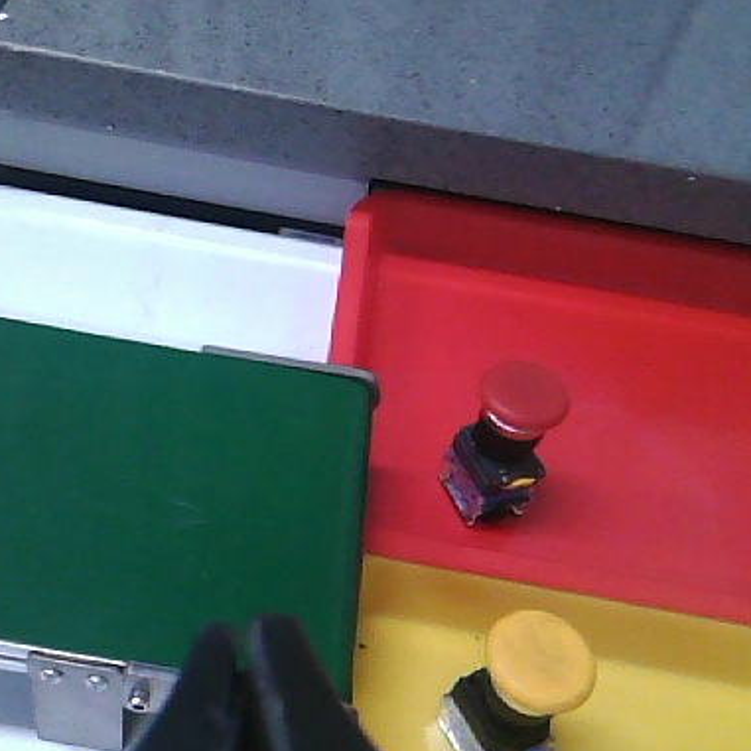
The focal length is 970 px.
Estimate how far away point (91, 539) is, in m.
0.357
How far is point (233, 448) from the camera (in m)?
0.390
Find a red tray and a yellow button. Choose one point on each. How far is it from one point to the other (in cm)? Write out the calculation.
Red tray: at (708, 489), depth ~ 48.9 cm
Yellow button: at (543, 663), depth ~ 33.6 cm
Gap across the image ~ 13.9 cm
Depth gap = 48.9 - 33.6 = 15.3 cm
Straight-line distance = sqrt(gap across the image**2 + depth gap**2) = sqrt(13.9**2 + 15.3**2) = 20.7 cm
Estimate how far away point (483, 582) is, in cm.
41.1
